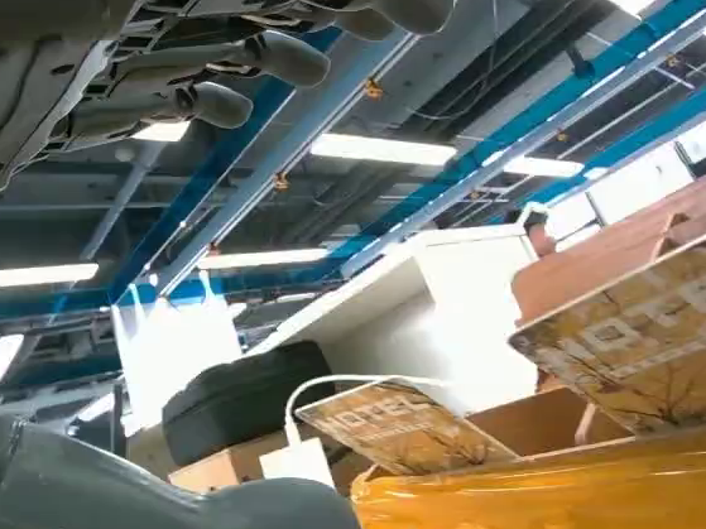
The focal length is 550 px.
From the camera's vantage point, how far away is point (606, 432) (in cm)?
13.8

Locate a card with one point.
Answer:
(691, 326)

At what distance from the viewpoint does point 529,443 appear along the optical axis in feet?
0.60

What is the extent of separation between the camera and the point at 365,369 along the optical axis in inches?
30.86

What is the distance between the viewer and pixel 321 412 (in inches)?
6.33

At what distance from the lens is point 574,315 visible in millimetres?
101

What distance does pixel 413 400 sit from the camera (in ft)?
0.46
